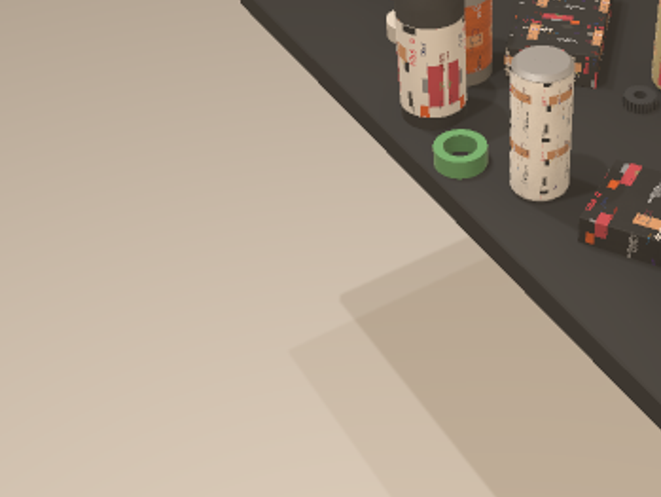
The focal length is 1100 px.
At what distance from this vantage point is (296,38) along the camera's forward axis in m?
1.196

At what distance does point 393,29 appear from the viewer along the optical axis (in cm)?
116.3

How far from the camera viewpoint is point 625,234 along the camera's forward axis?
883 mm

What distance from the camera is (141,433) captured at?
6.230ft

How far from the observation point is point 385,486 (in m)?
1.763

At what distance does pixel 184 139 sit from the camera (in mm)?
2494

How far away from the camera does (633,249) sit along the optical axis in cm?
88.9
